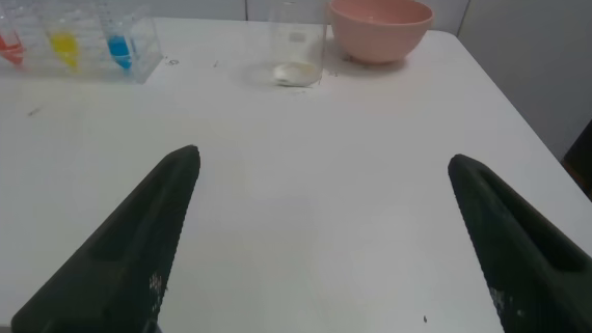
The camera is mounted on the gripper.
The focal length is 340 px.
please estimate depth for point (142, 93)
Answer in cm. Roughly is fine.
Around 43 cm
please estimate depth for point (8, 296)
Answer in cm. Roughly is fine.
Around 22 cm
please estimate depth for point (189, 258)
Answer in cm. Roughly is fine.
Around 25 cm
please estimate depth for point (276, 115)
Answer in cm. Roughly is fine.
Around 40 cm
